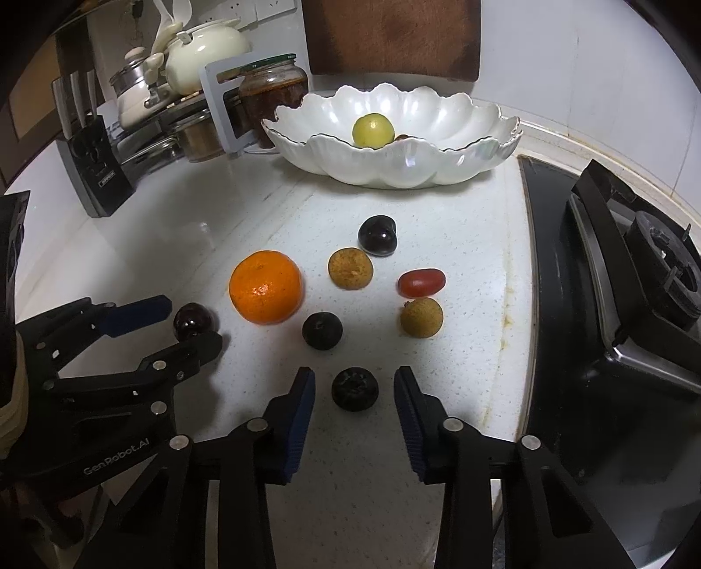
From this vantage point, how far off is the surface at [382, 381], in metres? 0.136 metres.
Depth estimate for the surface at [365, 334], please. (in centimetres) 15.4 centimetres.
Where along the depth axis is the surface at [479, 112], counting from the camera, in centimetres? 26.6 centimetres.
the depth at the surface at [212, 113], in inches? 11.0 inches.
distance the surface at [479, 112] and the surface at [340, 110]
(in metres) 0.196 metres.
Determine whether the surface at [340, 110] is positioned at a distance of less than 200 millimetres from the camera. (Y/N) N.
